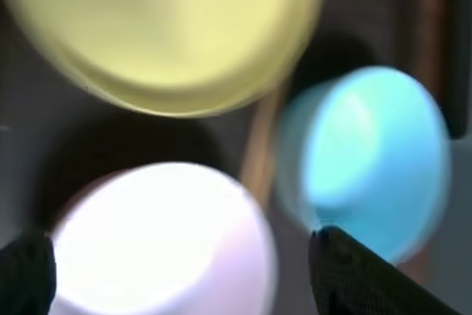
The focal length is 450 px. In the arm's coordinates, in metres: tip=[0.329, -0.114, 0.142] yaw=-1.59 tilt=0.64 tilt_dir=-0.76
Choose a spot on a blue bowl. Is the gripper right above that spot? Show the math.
Blue bowl: pixel (363, 160)
Spot straight below the gripper: (48, 158)
Error right in the picture ≈ 0.217 m
Error up in the picture ≈ -0.014 m
Picture right, in the arm's axes = (cos(yaw), sin(yaw)) = (cos(-1.59), sin(-1.59)) = (-0.019, -1.000)
Picture up, in the arm's axes = (-sin(yaw), cos(yaw)) = (1.000, -0.019)
Move = error right × picture right + error up × picture up = 0.217 × (-0.019, -1.000) + (-0.014) × (1.000, -0.019) = (-0.018, -0.217) m
Target = tip + move = (0.329, -0.114) + (-0.018, -0.217) = (0.311, -0.331) m
Distance to move = √((-0.018)² + (-0.217)²) = 0.218 m
Lined up (within 0.02 m)? 0.218 ≥ 0.02, so no
